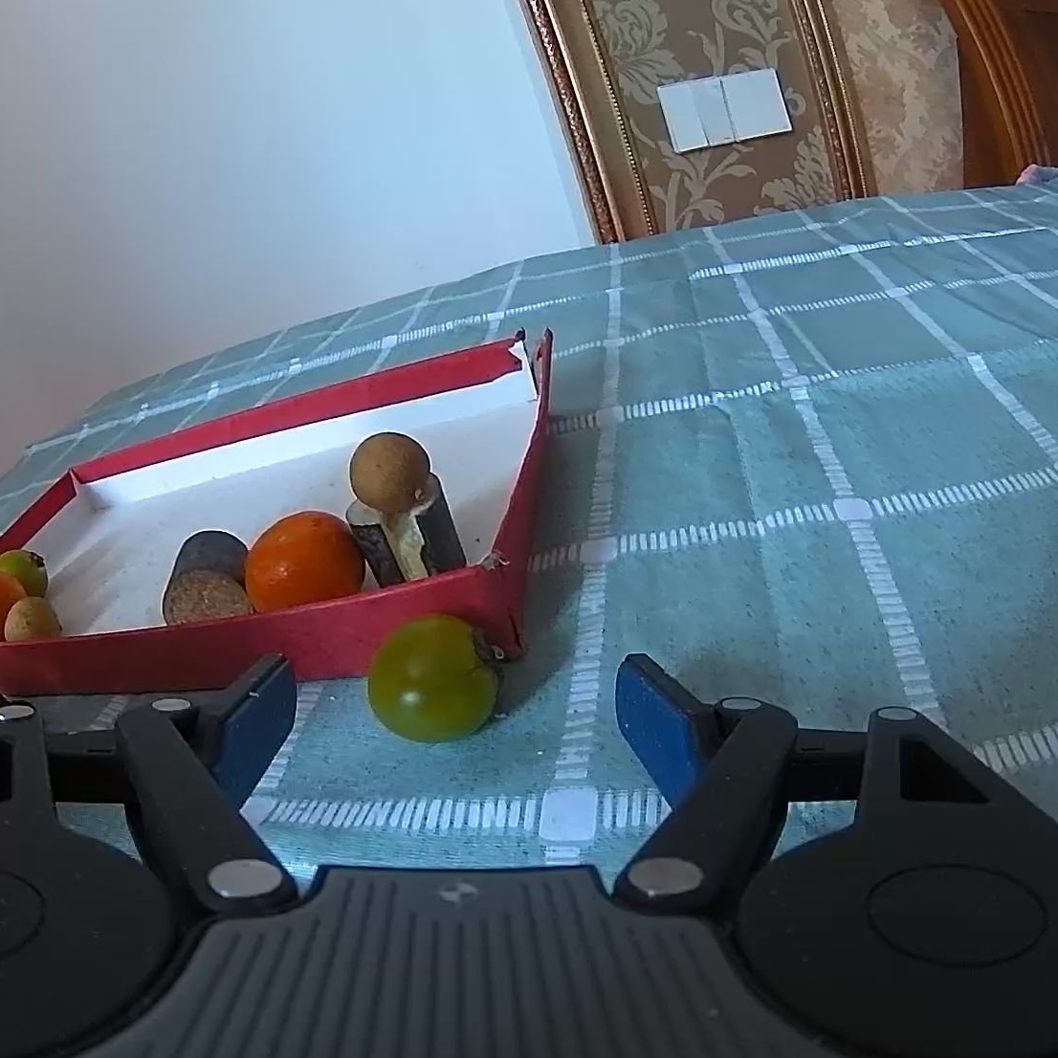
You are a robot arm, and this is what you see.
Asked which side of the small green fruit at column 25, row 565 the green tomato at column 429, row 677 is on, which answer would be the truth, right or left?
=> right
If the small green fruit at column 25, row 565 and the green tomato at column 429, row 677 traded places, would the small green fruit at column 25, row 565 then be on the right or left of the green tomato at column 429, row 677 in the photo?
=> right
